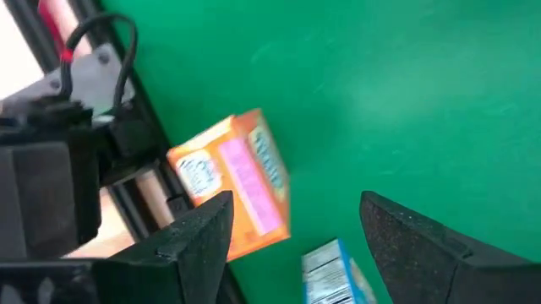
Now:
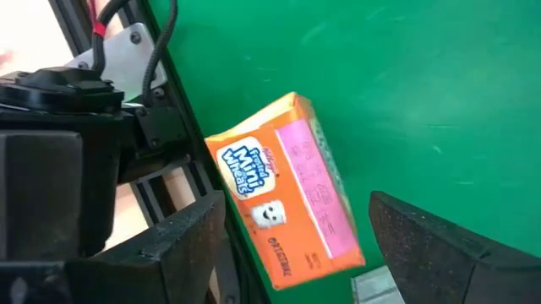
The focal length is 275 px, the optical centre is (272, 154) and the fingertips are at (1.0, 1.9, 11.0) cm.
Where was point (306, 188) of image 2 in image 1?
[243, 186]
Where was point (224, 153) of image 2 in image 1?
[182, 162]
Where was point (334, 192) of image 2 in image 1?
[264, 187]
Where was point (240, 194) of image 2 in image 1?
[195, 193]
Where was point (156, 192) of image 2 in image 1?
[130, 192]
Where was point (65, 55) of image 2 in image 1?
[36, 73]
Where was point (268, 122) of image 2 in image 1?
[212, 141]
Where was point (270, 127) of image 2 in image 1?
[214, 144]
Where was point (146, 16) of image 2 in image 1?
[112, 38]
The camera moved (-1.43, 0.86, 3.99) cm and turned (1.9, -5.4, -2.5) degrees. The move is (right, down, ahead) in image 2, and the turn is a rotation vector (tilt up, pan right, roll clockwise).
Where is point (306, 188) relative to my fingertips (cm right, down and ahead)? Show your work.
Same point in image 1: (243, 186)
Lens distortion: small
Corrected for the turn = (243, 186) rotated by (-1.9, 5.4, 2.5) degrees = (267, 194)
Parallax in x = 267 - 306 = -39 px
Pixels from centre = 267 - 272 = -5 px
Depth = (focal length × move right - pixels from centre × move ahead) / parallax = (275 × (-1.43) - (-5) × 3.99) / (-39) = (-393.25 - (-19.95)) / (-39) = -373.3 / (-39) = 9.6 cm
Right of the camera = (x - centre x) × depth / focal length = (306 - 272) × 9.6 / 275 = 1.2 cm
Down from the camera = (y - centre y) × depth / focal length = (188 - 154) × 9.6 / 275 = 1.2 cm
From the fingertips = (right, down, depth) - fingertips = (1.2, 1.2, 9.6) - (1.0, 1.9, 11.0) = (0.2, -0.7, -1.4) cm
Between the fingers? maybe
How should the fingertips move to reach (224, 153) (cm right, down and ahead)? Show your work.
Same point in image 1: (182, 162)
Lens distortion: small
Corrected for the turn = (182, 162) rotated by (-1.9, 5.4, 2.5) degrees = (209, 168)
Parallax in x = 209 - 224 = -15 px
Pixels from centre = 209 - 272 = -63 px
Depth = (focal length × move right - pixels from centre × move ahead) / parallax = (275 × (-1.43) - (-63) × 3.99) / (-15) = (-393.25 - (-251.37)) / (-15) = -141.88 / (-15) = 9.5 cm
Right of the camera = (x - centre x) × depth / focal length = (224 - 272) × 9.5 / 275 = -1.7 cm
Down from the camera = (y - centre y) × depth / focal length = (153 - 154) × 9.5 / 275 = 0.0 cm
From the fingertips = (right, down, depth) - fingertips = (-1.7, 0.0, 9.5) - (1.0, 1.9, 11.0) = (-2.7, -1.9, -1.5) cm
Between the fingers? no
